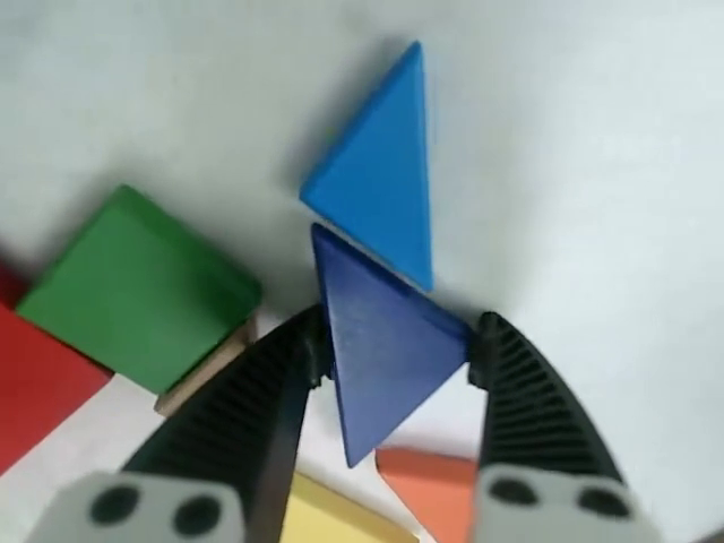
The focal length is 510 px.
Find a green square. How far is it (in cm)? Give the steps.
Location: (137, 287)
Opposite edges: (68, 244), (210, 351)
Span in pixels = √((210 - 68)² + (351 - 244)²) = 178 px
Actual span ≈ 3.5 cm
Depth = focal length · actual span / span in pixels = 510 · 3.5 / 178 = 10.0 cm
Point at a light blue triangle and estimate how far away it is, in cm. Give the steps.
Location: (378, 175)
Opposite edges: (310, 170), (428, 166)
Span in pixels = √((428 - 310)² + (170 - 166)²) = 118 px
Actual span ≈ 2.3 cm
Depth = focal length · actual span / span in pixels = 510 · 2.3 / 118 = 9.9 cm
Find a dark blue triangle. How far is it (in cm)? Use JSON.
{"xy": [390, 362], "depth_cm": 11.8}
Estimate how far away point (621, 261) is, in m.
0.12
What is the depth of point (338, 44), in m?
0.09
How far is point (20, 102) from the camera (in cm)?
9.2
